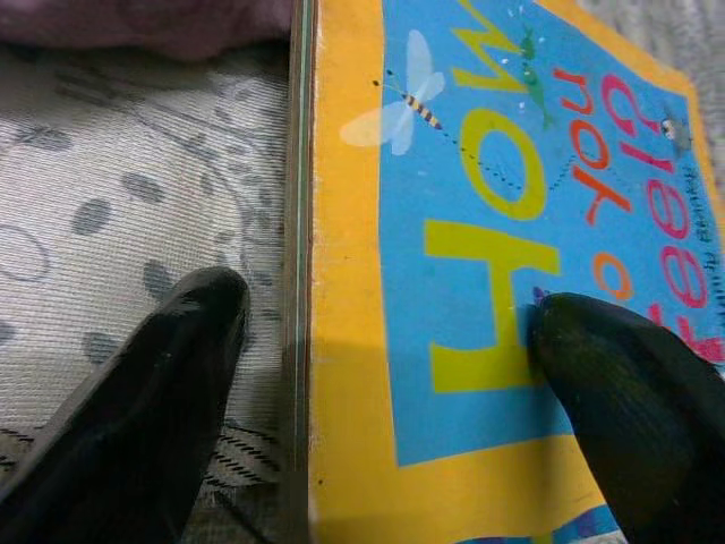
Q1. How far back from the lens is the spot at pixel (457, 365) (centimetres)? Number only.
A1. 9.1

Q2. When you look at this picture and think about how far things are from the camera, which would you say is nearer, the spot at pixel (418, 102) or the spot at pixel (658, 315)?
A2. spot at pixel (418, 102)

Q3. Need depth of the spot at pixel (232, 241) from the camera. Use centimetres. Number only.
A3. 10.6

